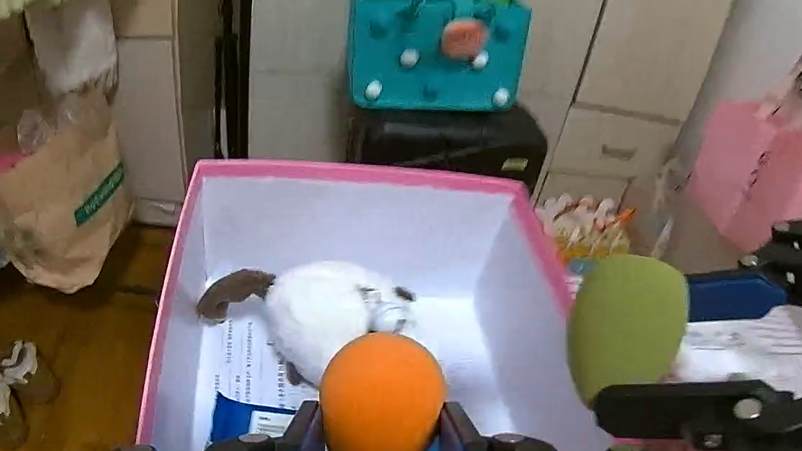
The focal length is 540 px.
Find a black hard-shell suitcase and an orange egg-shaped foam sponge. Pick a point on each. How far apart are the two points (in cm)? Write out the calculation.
Black hard-shell suitcase: at (448, 140), depth: about 89.2 cm
Orange egg-shaped foam sponge: at (380, 414), depth: about 14.6 cm
Offset across the image: about 31.3 cm
Depth offset = 89.2 - 14.6 = 74.6 cm
Distance = sqrt(offset across the image^2 + depth offset^2) = sqrt(31.3^2 + 74.6^2) = 80.9 cm
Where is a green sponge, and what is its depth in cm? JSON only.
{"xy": [628, 324], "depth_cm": 15.1}
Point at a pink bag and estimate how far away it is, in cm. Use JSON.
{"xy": [758, 176], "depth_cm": 84.3}
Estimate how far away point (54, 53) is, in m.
0.87
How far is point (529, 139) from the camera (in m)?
0.93
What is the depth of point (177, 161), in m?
1.23
